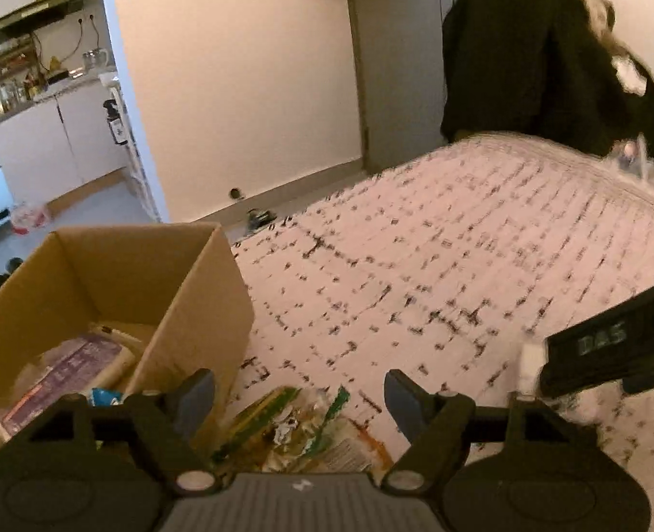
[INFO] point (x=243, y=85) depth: 45.5 inches
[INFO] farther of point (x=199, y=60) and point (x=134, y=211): point (x=134, y=211)
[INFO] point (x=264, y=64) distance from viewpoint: 45.8 inches
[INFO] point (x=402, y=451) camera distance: 6.7 inches
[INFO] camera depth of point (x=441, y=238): 12.8 inches
